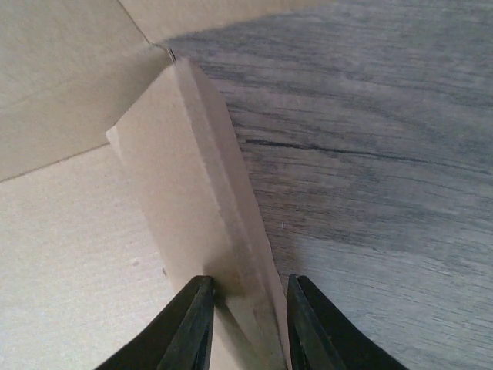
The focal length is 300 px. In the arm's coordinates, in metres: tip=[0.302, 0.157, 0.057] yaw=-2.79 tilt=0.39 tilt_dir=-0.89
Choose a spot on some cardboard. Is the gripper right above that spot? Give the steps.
Cardboard: at (175, 142)
Spot straight below the gripper: (249, 293)
Gap right in the picture ≈ -0.023 m
Gap up in the picture ≈ 0.048 m
Picture right, in the arm's axes = (cos(yaw), sin(yaw)) = (cos(-2.79), sin(-2.79)) = (-0.939, -0.344)
Picture up, in the arm's axes = (-sin(yaw), cos(yaw)) = (0.344, -0.939)
Move = gap right × picture right + gap up × picture up = -0.023 × (-0.939, -0.344) + 0.048 × (0.344, -0.939) = (0.038, -0.037) m
New position = tip + move = (0.302, 0.157) + (0.038, -0.037) = (0.340, 0.120) m
Length of the move = √(0.038² + (-0.037)²) = 0.053 m
Lined up (within 0.02 m)? 0.053 ≥ 0.02, so no
